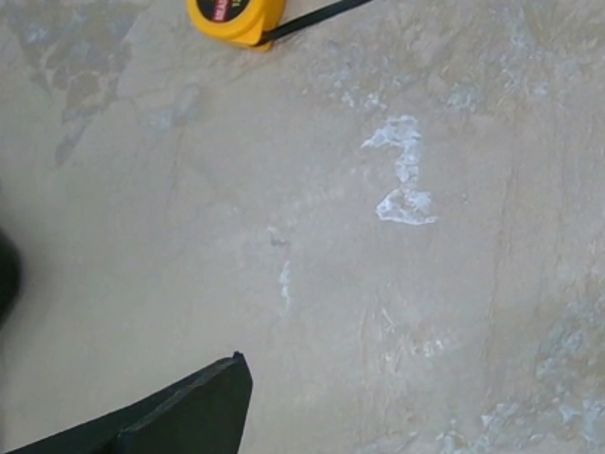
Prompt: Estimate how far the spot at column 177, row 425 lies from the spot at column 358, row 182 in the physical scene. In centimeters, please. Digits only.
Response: 24.1

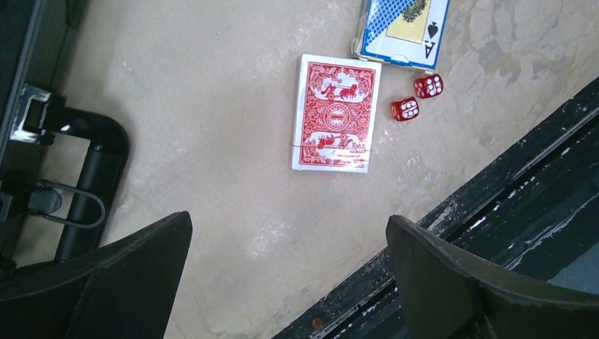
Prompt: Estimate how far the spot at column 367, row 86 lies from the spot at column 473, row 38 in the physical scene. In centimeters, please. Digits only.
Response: 11.5

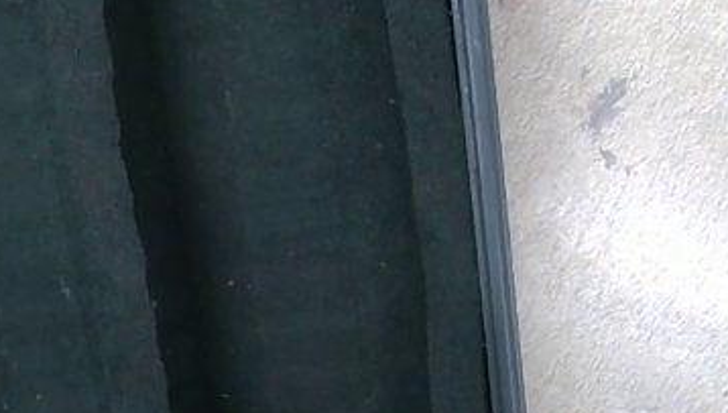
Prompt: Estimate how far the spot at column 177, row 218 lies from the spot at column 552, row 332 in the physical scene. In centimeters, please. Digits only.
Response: 8.4

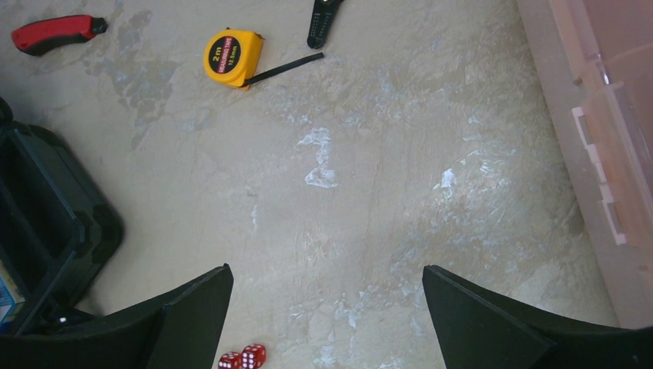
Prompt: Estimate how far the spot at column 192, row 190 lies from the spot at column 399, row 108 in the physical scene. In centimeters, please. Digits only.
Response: 23.8

